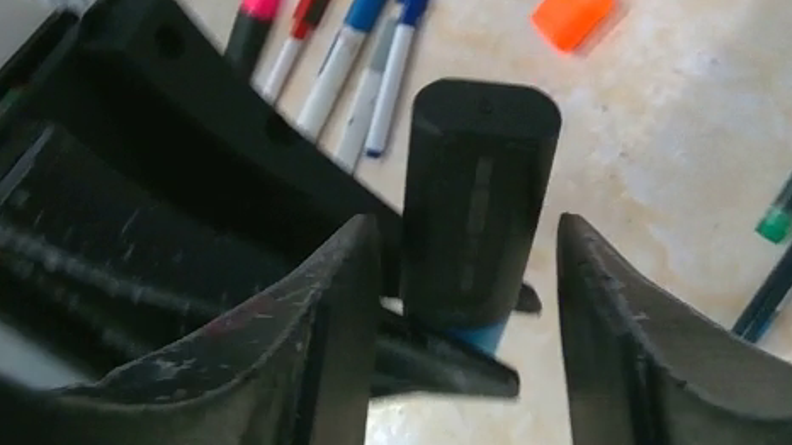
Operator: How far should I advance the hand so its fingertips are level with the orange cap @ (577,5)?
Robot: Approx. 16.0 centimetres.
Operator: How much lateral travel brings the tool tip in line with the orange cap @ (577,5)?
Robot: 4.1 centimetres to the right.
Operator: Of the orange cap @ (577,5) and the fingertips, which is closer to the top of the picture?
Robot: The orange cap @ (577,5).
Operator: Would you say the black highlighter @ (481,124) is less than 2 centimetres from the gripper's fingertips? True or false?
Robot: False.
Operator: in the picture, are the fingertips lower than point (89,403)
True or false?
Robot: False.
